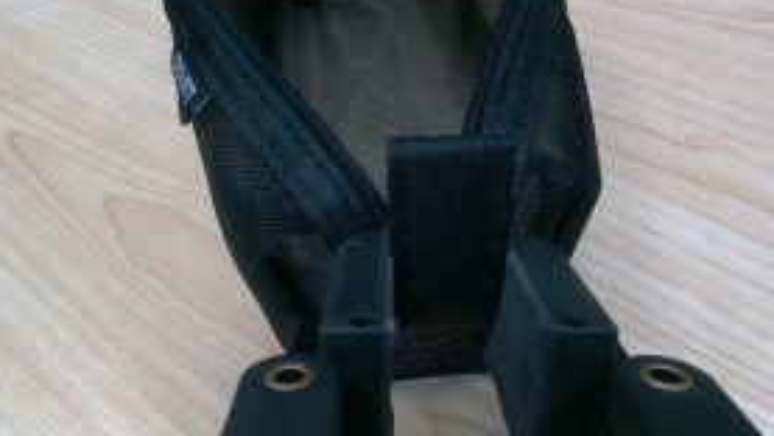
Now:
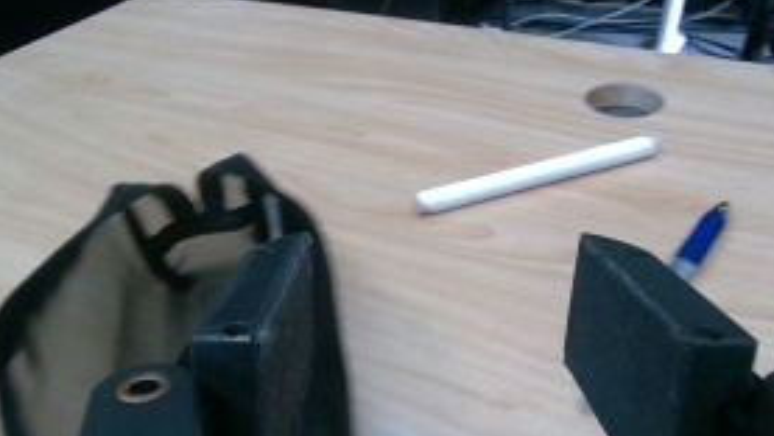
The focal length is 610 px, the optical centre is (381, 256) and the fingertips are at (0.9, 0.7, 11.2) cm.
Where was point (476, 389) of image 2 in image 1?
[657, 129]
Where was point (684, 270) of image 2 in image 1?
out of view
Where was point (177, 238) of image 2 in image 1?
out of view
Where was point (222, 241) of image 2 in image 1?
out of view
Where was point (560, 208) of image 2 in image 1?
out of view
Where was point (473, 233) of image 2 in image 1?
out of view
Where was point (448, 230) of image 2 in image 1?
out of view
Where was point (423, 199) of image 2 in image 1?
out of view
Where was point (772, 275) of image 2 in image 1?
out of view
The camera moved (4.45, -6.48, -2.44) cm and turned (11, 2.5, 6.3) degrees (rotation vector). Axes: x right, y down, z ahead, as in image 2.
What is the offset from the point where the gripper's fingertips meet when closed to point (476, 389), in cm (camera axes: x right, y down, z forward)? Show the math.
Match in image 1: (657, 129)
Lens distortion: small
Corrected for the turn = (657, 129) rotated by (-11, -2.5, -6.3) degrees = (611, 222)
Parallax in y = 222 − 389 = -167 px
Pixels from centre = 222 − 256 = -34 px
Depth = (focal length × move down − pixels from centre × move ahead) / parallax = (610 × (-6.48) − (-34) × (-2.44)) / (-167) = (-3952.8 − 82.96) / (-167) = -4035.76 / (-167) = 24.2 cm
Right of the camera = (x − centre x) × depth / focal length = (476 − 381) × 24.2 / 610 = 3.8 cm
Down from the camera = (y − centre y) × depth / focal length = (389 − 256) × 24.2 / 610 = 5.3 cm
From the fingertips = (right, down, depth) − fingertips = (3.8, 5.3, 24.2) − (0.9, 0.7, 11.2) = (2.9, 4.6, 13.0) cm
Between the fingers? no
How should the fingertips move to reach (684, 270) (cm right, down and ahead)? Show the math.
Match in image 1: out of view, so can't triangulate
Depth by eye ≈ 26.3 cm
Right of the camera = (x − centre x) × depth / focal length = (684 − 381) × 26.3 / 610 = 13.1 cm
Down from the camera = (y − centre y) × depth / focal length = (270 − 256) × 26.3 / 610 = 0.6 cm
From the fingertips = (right, down, depth) − fingertips = (13.1, 0.6, 26.3) − (0.9, 0.7, 11.2) = (12.2, -0.1, 15.1) cm
Between the fingers? no
